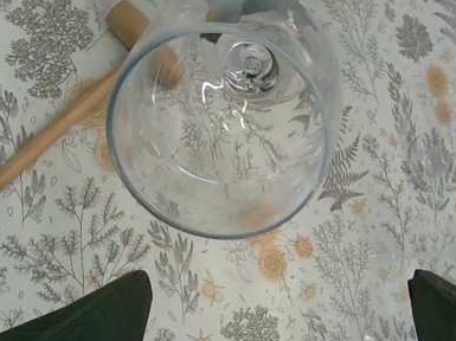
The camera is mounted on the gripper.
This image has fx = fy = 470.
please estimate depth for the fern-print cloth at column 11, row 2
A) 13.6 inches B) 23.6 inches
A
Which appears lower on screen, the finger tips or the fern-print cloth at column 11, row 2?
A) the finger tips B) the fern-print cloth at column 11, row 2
A
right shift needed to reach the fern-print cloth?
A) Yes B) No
B
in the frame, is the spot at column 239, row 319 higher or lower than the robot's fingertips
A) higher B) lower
B
